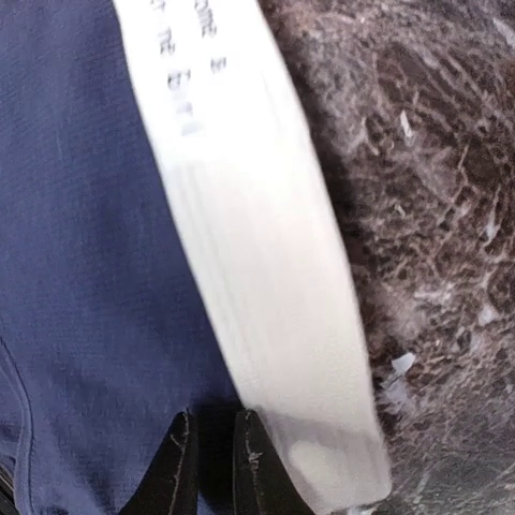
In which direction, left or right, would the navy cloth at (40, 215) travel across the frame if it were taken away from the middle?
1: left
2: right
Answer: 1
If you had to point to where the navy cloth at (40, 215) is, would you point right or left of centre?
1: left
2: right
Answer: 1
